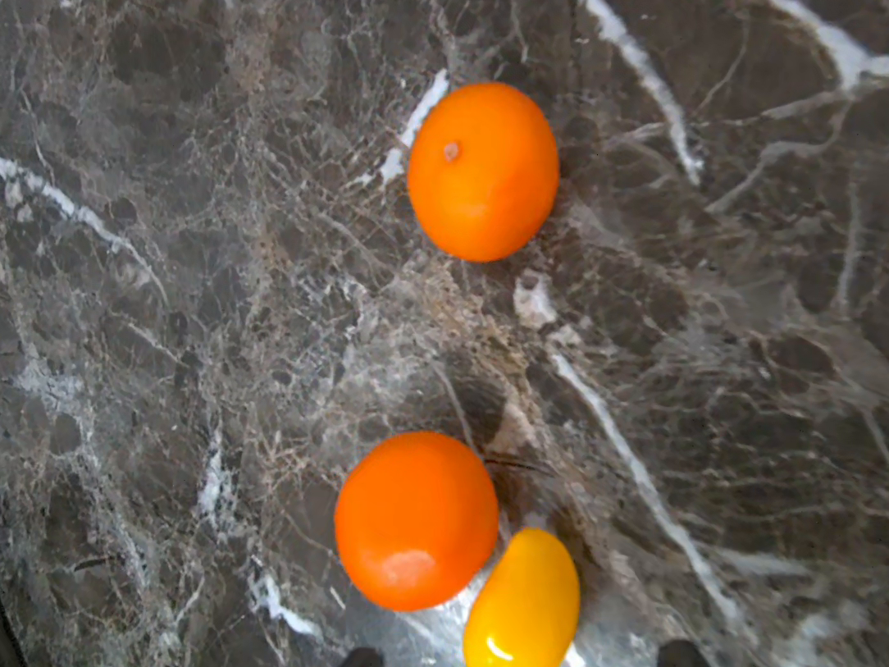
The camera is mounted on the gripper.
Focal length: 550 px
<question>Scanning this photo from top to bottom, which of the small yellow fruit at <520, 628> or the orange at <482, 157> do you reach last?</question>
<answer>The small yellow fruit.</answer>
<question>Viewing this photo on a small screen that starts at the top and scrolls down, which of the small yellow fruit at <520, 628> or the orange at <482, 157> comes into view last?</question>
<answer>The small yellow fruit.</answer>
